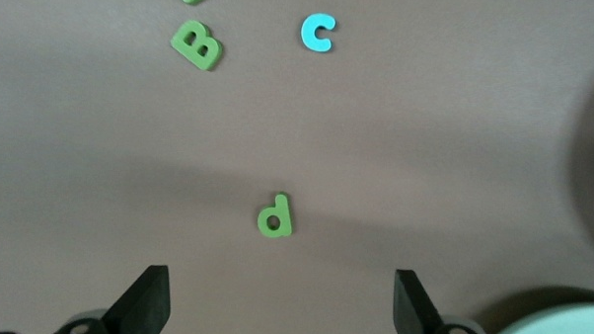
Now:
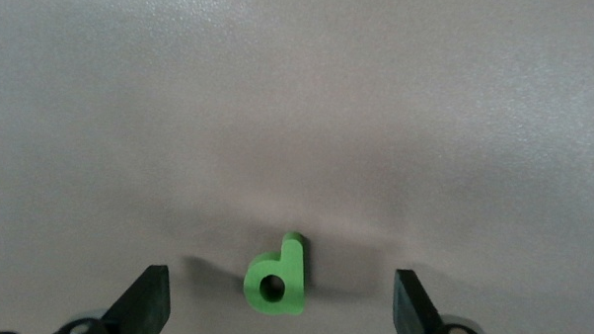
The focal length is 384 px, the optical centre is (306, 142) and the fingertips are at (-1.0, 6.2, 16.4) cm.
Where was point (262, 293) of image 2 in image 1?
[268, 226]
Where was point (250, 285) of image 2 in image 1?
[260, 222]
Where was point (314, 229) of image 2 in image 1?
[291, 188]
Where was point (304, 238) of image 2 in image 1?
[287, 194]
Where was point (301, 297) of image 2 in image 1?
[290, 225]
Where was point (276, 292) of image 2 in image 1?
[275, 224]
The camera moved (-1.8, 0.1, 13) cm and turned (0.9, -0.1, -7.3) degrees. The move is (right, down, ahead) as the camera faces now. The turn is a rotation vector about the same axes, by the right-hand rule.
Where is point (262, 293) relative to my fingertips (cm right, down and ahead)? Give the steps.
In image 1: (268, 226)
Lens distortion: small
Without the rotation = (268, 226) rotated by (-0.9, 0.1, 7.3) degrees = (258, 227)
Disparity in y = 227 - 293 = -66 px
Pixels from centre = 227 - 142 = 85 px
Depth = (focal length * move down - pixels from centre * move ahead) / disparity = (384 * 0.1 - 85 * 13) / (-66) = (38.4 - 1105) / (-66) = -1066.6 / (-66) = 16.2 cm
Right of the camera = (x - centre x) * depth / focal length = (262 - 306) * 16.2 / 384 = -1.9 cm
Down from the camera = (y - centre y) * depth / focal length = (293 - 142) * 16.2 / 384 = 6.4 cm
From the fingertips = (right, down, depth) - fingertips = (-1.9, 6.4, 16.2) - (-1.0, 6.2, 16.4) = (-0.9, 0.2, -0.2) cm
Between the fingers? yes
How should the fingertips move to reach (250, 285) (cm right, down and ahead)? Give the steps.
In image 1: (260, 222)
Lens distortion: small
Without the rotation = (260, 222) rotated by (-0.9, 0.1, 7.3) degrees = (250, 222)
Disparity in y = 222 - 285 = -63 px
Pixels from centre = 222 - 142 = 80 px
Depth = (focal length * move down - pixels from centre * move ahead) / disparity = (384 * 0.1 - 80 * 13) / (-63) = (38.4 - 1040) / (-63) = -1001.6 / (-63) = 15.9 cm
Right of the camera = (x - centre x) * depth / focal length = (250 - 306) * 15.9 / 384 = -2.3 cm
Down from the camera = (y - centre y) * depth / focal length = (285 - 142) * 15.9 / 384 = 5.9 cm
From the fingertips = (right, down, depth) - fingertips = (-2.3, 5.9, 15.9) - (-1.0, 6.2, 16.4) = (-1.3, -0.3, -0.5) cm
Between the fingers? yes
